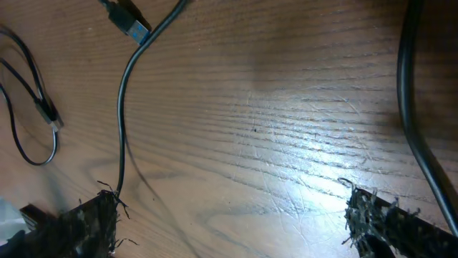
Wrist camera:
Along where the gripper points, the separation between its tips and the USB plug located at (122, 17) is 106 mm.
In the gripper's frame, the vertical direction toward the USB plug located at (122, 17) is up.
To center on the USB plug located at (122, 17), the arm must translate left.
